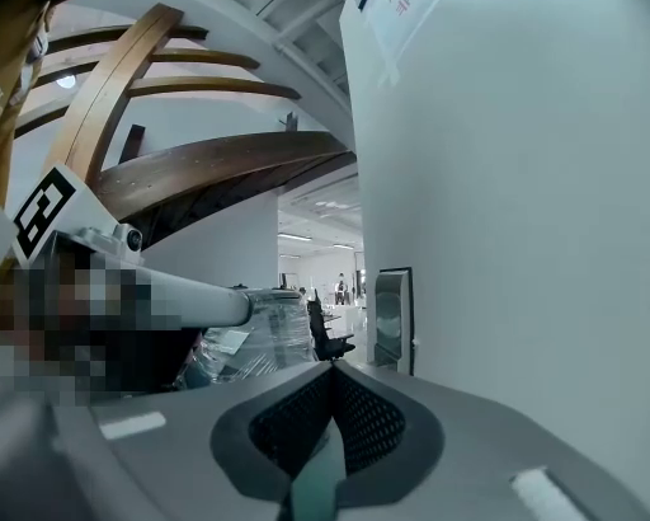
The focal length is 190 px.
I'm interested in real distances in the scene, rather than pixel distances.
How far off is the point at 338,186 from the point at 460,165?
2.539 meters

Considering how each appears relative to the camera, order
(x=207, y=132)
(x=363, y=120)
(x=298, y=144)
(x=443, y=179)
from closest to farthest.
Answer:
(x=443, y=179) < (x=363, y=120) < (x=298, y=144) < (x=207, y=132)

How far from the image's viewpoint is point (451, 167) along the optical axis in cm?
13.5

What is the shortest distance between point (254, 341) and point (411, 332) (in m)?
0.758

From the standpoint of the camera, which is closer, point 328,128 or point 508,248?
point 508,248

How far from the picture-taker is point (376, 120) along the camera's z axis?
0.841 feet

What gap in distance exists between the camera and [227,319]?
110 mm

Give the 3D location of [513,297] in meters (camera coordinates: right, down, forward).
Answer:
(0.117, 0.022, 0.087)

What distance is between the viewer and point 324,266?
14.137ft

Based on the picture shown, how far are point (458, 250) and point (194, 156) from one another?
936mm

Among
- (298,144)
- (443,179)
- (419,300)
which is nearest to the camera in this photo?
(443,179)

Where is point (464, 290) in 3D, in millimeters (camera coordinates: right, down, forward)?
(108, 22, 128)

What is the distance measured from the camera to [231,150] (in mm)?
797

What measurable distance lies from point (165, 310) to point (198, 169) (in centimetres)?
83.8

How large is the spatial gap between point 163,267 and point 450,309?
2.028 m

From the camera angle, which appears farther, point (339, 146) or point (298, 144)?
point (339, 146)

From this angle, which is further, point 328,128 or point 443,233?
point 328,128

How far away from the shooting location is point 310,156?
124.7 centimetres

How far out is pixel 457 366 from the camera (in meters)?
0.126

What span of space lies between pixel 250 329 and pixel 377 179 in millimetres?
770

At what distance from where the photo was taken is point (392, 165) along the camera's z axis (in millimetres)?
225

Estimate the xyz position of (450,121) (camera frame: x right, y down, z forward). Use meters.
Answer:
(0.105, -0.122, 0.127)

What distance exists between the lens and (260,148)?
3.036 feet
